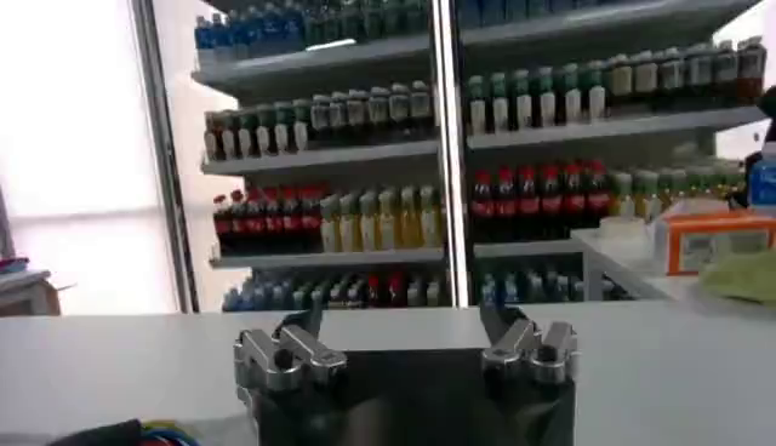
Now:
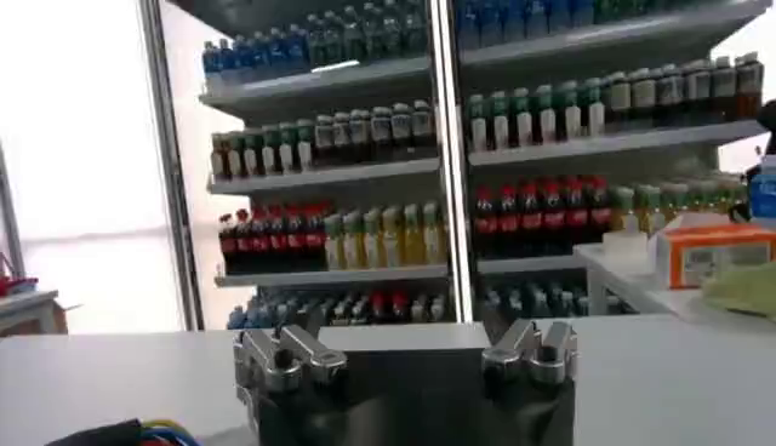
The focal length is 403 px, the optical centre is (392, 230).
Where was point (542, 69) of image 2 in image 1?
[543, 50]
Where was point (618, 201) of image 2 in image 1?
[616, 186]
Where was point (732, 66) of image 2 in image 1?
[735, 50]
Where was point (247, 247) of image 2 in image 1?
[242, 229]
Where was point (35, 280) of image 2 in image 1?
[25, 260]
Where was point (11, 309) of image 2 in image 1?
[2, 290]
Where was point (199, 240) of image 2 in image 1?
[193, 221]
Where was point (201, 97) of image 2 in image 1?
[194, 75]
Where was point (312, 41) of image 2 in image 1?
[308, 18]
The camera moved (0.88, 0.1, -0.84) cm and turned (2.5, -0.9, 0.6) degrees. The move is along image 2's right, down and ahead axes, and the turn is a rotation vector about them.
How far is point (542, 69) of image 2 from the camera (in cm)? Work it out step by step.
Same point in image 1: (543, 50)
Lens distortion: small
Corrected for the turn = (543, 50) rotated by (-2.5, 0.9, -0.6) degrees = (546, 68)
Parallax in x = 546 - 542 = 4 px, too small to triangulate
Depth by eye: about 145.5 cm
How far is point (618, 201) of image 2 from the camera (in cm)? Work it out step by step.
Same point in image 1: (616, 186)
Lens distortion: small
Corrected for the turn = (616, 186) rotated by (-2.5, 0.9, -0.6) degrees = (623, 201)
Parallax in x = 623 - 618 = 5 px, too small to triangulate
Depth by eye: about 125.8 cm
